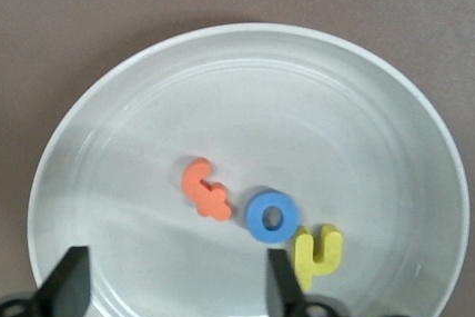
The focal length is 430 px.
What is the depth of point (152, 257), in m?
0.215
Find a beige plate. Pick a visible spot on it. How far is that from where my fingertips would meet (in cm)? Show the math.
Where the fingertips would meet: pixel (180, 268), depth ≈ 16.4 cm
Beige plate: pixel (406, 105), depth ≈ 18.3 cm
Forward = object depth − fingertip depth = 18.3 − 16.4 = 1.9 cm
Right of the fingertips ≈ 9.5 cm
Down from the fingertips ≈ -6.3 cm
Distance = √(forward² + right² + down²) = √(1.9² + 9.5² + (-6.3)²) = 11.6 cm
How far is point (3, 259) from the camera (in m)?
0.220
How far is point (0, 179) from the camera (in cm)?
20.9
